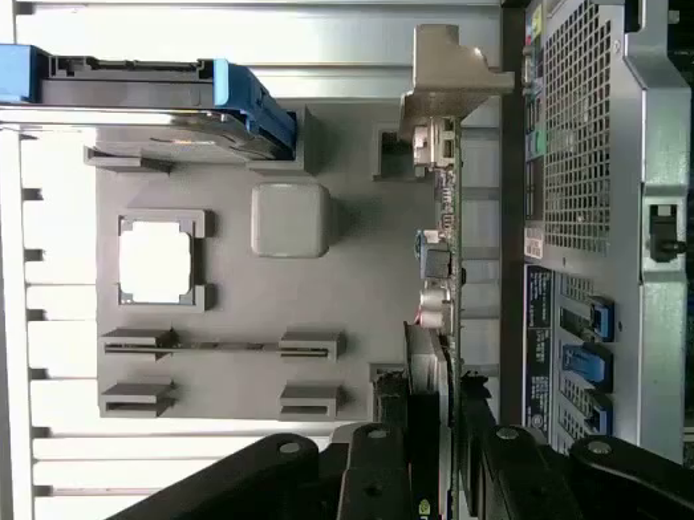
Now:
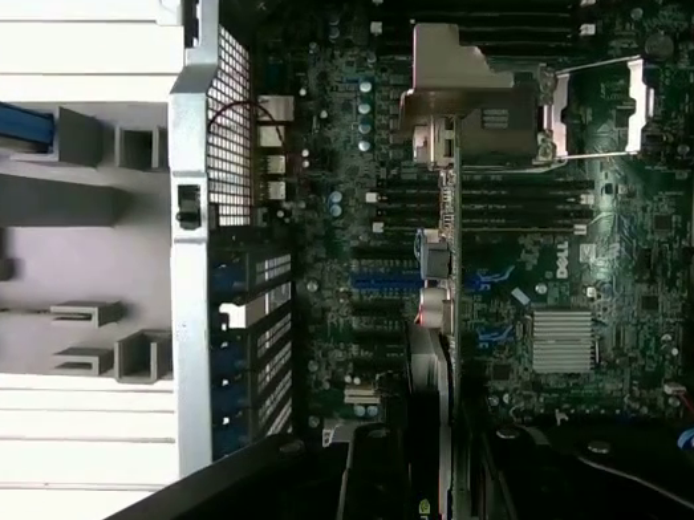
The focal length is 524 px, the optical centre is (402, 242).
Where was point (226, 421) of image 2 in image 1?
hidden
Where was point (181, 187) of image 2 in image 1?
[653, 208]
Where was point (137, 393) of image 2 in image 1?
hidden
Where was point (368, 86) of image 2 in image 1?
hidden
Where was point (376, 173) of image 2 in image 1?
hidden
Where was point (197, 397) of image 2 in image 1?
hidden
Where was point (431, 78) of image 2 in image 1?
moved
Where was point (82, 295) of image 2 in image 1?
[297, 325]
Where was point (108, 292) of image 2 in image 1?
[328, 321]
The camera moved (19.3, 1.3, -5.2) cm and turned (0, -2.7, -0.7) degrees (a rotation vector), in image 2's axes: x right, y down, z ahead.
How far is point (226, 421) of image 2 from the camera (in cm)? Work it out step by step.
Same point in image 1: hidden, so can't triangulate
Depth by eye ≈ 27.2 cm
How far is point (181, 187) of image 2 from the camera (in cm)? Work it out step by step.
Same point in image 1: (653, 208)
Lens distortion: small
With the camera's turn undone = (653, 208) rotated by (0, 2.7, 0.7) degrees = (684, 210)
Parallax in x = 684 − 181 = 503 px
Pixels from centre = 684 − 402 = 282 px
Depth = (focal length × move right − pixels from centre × move ahead) ÷ parallax = (524 × 19.3 − 282 × (-5.2)) ÷ 503 = (10113.2 − (-1466.4)) ÷ 503 = 11579.6 ÷ 503 = 23.0 cm
